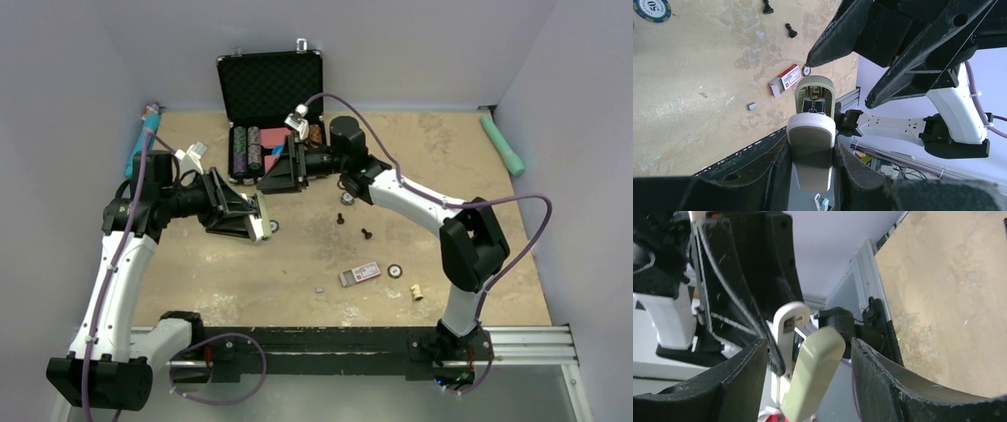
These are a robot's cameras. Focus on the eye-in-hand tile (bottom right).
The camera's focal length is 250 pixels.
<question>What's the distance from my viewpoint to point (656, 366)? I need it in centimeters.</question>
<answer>Approximately 234.3 cm</answer>
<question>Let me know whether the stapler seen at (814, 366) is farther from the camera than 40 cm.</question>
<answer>No</answer>
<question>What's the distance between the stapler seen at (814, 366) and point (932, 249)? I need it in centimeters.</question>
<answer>Approximately 39.1 cm</answer>
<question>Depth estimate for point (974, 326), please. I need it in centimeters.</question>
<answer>Approximately 35.4 cm</answer>
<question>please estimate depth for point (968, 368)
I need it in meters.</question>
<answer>Approximately 0.352 m</answer>
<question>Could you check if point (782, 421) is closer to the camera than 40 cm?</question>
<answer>No</answer>
